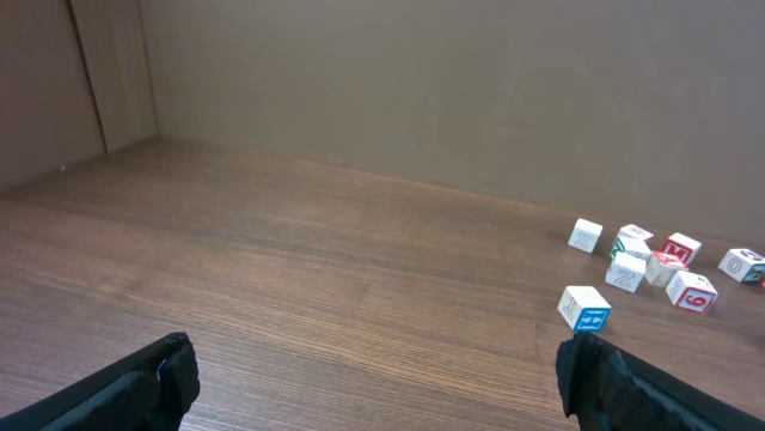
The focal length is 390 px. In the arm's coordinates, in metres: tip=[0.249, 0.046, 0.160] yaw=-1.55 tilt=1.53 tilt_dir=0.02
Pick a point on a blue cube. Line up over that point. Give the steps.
Blue cube: pixel (585, 307)
Going straight down, the gripper lands: below the image
Gap right in the image ≈ 0.202 m
Gap up in the image ≈ 0.205 m
Image right, in the arm's axes = (cos(yaw), sin(yaw)) = (cos(-1.55), sin(-1.55)) = (0.021, -1.000)
Image up, in the arm's axes = (-sin(yaw), cos(yaw)) = (1.000, 0.021)
Move = gap right * image right + gap up * image up = 0.202 * (0.021, -1.000) + 0.205 * (1.000, 0.021) = (0.209, -0.198) m
Goal = tip + move = (0.249, 0.046) + (0.209, -0.198) = (0.458, -0.152) m
Length of the move = sqrt(0.209^2 + (-0.198)^2) = 0.288 m
Lined up already (within 0.02 m)? 0.288 >= 0.02, so no
